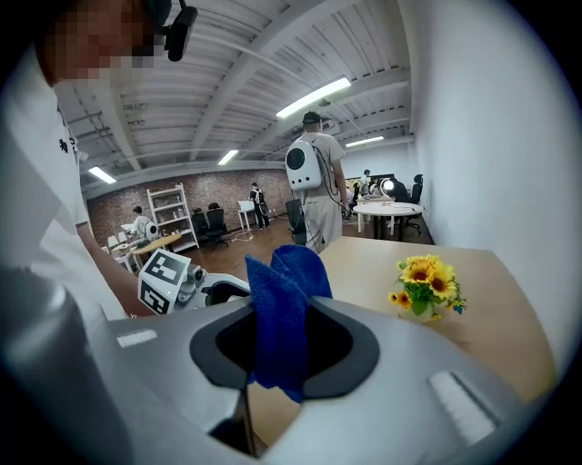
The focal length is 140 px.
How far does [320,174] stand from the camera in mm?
1071

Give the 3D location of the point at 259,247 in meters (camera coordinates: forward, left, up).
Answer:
(3.007, 0.675, -0.415)

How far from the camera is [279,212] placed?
6.09 m

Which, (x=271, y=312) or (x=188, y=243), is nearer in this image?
(x=271, y=312)

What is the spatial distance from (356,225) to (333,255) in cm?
298.8

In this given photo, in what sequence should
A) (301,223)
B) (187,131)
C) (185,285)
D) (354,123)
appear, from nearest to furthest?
(185,285) < (301,223) < (187,131) < (354,123)

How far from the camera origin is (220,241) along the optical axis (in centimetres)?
352.1

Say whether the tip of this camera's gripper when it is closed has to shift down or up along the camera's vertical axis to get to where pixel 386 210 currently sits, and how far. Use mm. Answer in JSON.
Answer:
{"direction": "up", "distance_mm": 292}

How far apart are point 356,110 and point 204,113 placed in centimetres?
329.0

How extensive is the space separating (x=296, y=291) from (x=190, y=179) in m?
5.06

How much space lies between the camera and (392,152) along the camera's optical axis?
11.692 feet

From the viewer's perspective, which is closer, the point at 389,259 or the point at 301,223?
the point at 389,259

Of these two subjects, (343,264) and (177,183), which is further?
(177,183)

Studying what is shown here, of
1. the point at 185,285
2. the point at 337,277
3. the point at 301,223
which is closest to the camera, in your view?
the point at 185,285

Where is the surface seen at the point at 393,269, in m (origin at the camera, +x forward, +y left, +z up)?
(0.504, -0.451, -0.177)

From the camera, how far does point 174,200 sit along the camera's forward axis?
3.15m

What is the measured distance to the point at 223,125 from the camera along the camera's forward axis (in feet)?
8.17

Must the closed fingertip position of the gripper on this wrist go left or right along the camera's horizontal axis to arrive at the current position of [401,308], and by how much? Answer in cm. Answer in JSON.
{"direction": "right", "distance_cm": 32.3}

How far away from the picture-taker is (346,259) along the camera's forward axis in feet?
2.20

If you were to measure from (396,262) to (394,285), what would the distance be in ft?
0.60

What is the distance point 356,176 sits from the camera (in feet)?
15.22

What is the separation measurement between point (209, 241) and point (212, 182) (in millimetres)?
2012

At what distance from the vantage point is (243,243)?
133.90 inches

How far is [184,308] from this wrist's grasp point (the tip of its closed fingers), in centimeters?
16.2

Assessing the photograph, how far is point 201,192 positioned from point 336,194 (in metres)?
4.45

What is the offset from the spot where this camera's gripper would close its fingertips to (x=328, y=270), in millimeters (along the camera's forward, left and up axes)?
(502, -187, -139)

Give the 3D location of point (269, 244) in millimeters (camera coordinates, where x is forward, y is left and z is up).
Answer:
(3083, 460, -361)
